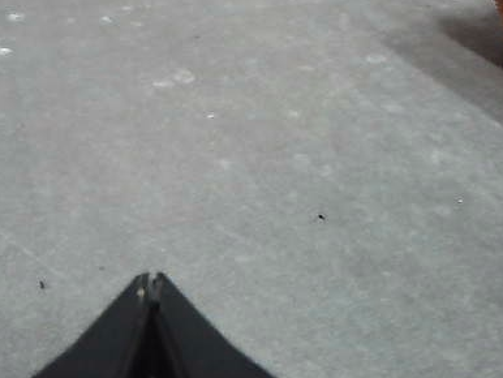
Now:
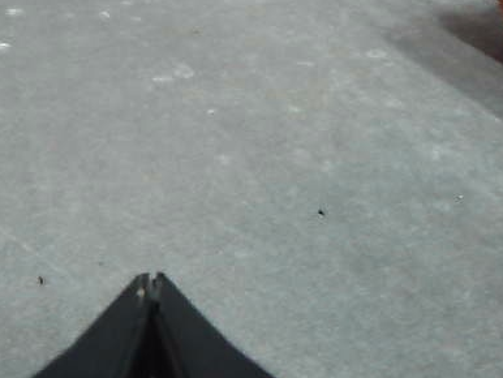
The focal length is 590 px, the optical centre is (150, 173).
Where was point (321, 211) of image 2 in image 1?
[321, 216]
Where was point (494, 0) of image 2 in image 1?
[493, 5]
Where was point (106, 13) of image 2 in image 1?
[107, 18]
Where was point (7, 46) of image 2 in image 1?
[8, 51]
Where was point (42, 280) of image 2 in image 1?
[43, 285]
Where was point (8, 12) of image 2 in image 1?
[9, 17]
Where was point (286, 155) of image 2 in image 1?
[286, 160]
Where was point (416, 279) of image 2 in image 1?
[416, 283]
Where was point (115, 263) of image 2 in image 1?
[115, 268]
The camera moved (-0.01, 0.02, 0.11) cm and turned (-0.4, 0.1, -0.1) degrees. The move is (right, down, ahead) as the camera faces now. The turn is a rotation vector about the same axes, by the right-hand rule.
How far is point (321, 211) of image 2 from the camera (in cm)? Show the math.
In image 1: (321, 216)
Lens distortion: small
With the camera's turn undone = (321, 216) rotated by (0.4, -0.1, 0.1) degrees = (320, 212)
Parallax in x = 320 − 321 = -1 px, too small to triangulate
Estimated depth ≈ 31.1 cm
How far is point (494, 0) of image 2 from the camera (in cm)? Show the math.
In image 1: (493, 5)
Lens distortion: small
With the camera's turn undone = (493, 5) rotated by (0.4, -0.1, 0.1) degrees = (493, 1)
Parallax in x = 493 − 494 = -1 px, too small to triangulate
Estimated depth ≈ 55.0 cm
